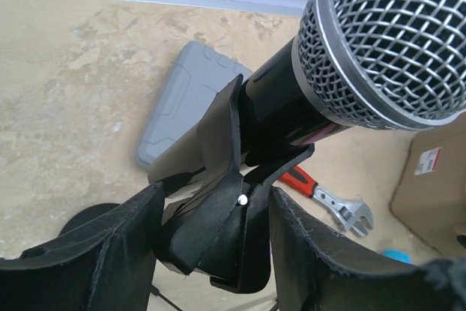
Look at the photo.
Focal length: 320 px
The off-center distance of the microphone at [407, 43] from the gripper centerline is 2.3 inches right.
The range from the camera to the microphone at [407, 43] is 3.6 inches.
